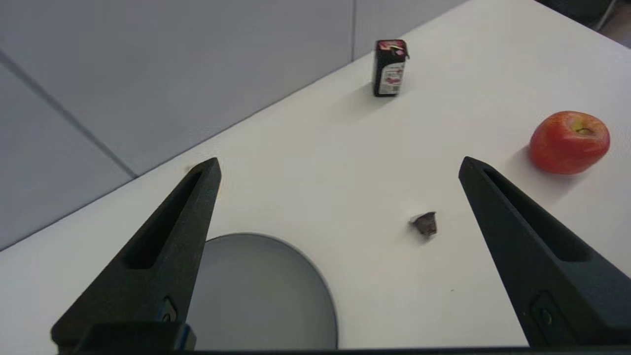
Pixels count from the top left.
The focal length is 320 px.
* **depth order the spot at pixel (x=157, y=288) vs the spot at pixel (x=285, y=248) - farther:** The spot at pixel (x=285, y=248)
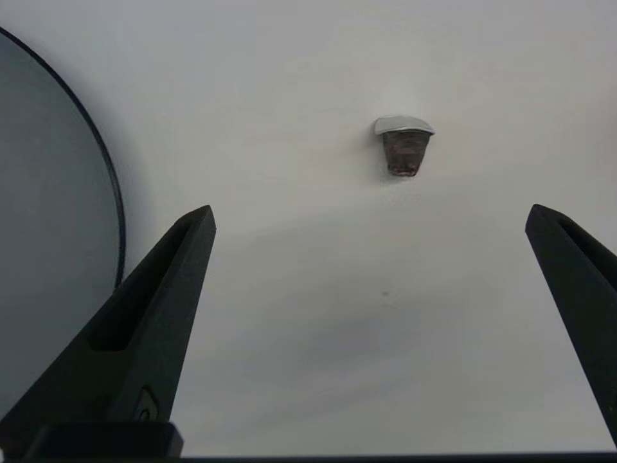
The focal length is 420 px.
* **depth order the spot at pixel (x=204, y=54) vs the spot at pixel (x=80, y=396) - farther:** The spot at pixel (x=204, y=54)
